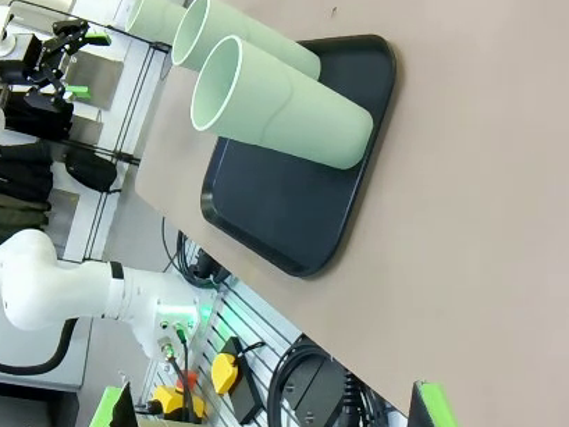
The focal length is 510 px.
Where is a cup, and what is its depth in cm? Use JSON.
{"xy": [252, 100], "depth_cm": 39.1}
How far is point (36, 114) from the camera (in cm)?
361.7
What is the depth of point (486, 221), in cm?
34.5
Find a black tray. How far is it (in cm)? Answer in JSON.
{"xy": [283, 205], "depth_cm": 57.9}
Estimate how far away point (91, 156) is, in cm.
392.1
